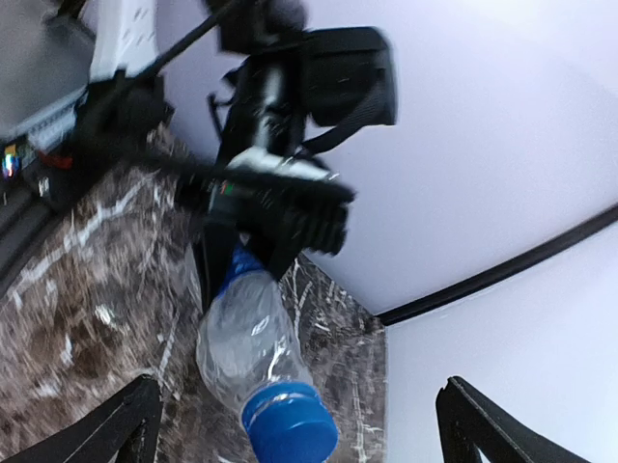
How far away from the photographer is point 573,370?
441mm

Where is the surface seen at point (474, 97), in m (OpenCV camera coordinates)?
(0.283, -0.218, 0.455)

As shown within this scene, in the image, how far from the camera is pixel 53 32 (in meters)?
0.369

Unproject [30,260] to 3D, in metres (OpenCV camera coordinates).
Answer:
(-0.279, 0.030, 0.263)

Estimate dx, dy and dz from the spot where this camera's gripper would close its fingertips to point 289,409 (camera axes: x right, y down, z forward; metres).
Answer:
(-0.004, 0.005, 0.002)

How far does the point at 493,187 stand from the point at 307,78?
0.511 metres

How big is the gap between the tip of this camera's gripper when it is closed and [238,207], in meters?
0.120

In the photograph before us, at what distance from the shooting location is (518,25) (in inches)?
14.08

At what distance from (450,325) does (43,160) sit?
2.761 feet

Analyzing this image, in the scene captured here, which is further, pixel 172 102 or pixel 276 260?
pixel 172 102

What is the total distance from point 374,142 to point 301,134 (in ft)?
1.164

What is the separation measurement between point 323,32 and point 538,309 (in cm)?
69.5

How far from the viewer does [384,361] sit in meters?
0.730

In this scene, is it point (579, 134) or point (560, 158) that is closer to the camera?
point (579, 134)

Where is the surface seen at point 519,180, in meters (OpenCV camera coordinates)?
(0.425, -0.100, 0.542)

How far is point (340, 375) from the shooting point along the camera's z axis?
0.580m

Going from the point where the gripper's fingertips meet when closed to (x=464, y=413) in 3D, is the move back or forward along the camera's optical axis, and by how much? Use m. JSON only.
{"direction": "back", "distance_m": 0.018}

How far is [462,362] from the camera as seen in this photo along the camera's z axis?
635mm

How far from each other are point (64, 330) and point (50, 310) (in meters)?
0.025

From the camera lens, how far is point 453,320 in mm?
722

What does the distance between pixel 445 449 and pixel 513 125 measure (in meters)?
0.565

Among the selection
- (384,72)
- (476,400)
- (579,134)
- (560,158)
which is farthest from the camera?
(560,158)

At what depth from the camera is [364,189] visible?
1.989ft

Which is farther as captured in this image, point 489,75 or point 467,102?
point 467,102

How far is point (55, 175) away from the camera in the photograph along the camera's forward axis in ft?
1.023

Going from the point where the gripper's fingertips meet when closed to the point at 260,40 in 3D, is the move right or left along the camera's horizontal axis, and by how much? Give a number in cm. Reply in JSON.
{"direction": "left", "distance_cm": 2.8}

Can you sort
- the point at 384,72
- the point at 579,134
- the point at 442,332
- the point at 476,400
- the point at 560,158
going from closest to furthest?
the point at 476,400
the point at 384,72
the point at 579,134
the point at 560,158
the point at 442,332
